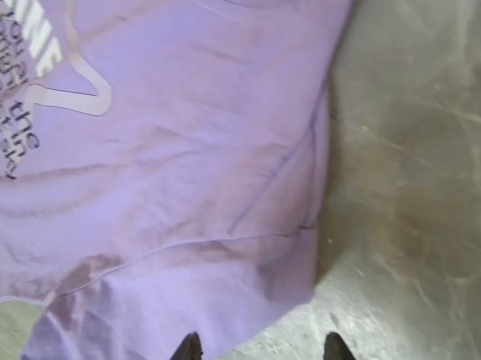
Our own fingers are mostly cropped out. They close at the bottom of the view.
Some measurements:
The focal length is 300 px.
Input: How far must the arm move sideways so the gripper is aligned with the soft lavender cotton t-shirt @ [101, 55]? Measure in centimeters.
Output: Best guess: 9.4 centimeters left.
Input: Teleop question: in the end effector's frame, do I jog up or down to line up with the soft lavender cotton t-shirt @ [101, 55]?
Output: Shift up.
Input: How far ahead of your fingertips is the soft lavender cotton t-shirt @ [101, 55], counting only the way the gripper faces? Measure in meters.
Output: About 0.136 meters along the axis.
